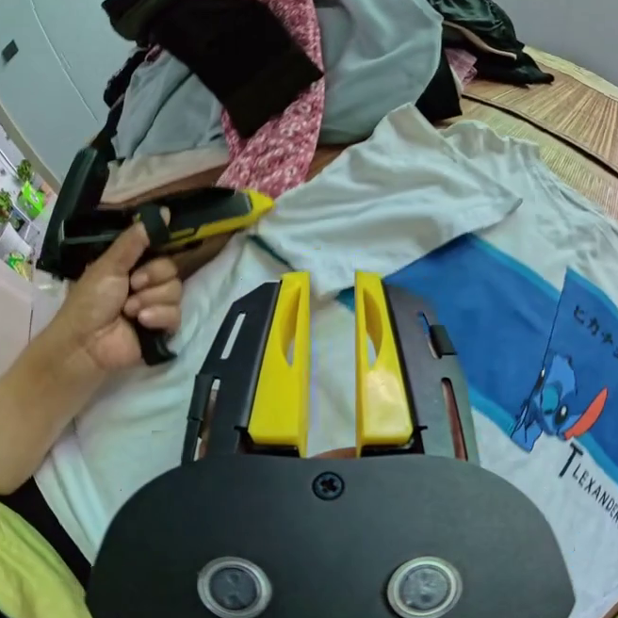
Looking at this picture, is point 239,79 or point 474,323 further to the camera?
point 239,79

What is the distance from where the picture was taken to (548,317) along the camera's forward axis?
0.17m

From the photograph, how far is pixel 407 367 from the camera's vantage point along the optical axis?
7.5cm

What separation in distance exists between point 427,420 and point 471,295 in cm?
17.8

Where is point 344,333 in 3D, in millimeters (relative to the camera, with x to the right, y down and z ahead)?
(29, 20, 212)

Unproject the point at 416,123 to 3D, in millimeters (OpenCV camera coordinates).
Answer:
(136, -235, 264)

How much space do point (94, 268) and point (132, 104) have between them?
534 millimetres

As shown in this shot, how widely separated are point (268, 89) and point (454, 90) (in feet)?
0.94

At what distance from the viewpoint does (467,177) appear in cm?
24.4

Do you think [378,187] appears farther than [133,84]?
No

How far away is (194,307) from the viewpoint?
0.829 ft

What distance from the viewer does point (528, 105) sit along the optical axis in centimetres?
29.0

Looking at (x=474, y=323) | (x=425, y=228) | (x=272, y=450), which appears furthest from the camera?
(x=425, y=228)

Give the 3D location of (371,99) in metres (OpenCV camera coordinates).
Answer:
(0.082, -0.287, 0.282)

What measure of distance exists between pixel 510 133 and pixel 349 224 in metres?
0.32

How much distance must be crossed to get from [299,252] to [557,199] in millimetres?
315

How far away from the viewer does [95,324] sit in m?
0.16

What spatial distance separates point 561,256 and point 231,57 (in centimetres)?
50.9

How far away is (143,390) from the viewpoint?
0.749 feet

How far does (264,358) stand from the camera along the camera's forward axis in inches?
3.21

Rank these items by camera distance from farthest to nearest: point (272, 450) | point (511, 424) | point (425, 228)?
point (425, 228) > point (511, 424) > point (272, 450)

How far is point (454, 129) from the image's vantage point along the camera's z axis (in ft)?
0.88

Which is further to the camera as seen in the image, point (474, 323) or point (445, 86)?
point (445, 86)
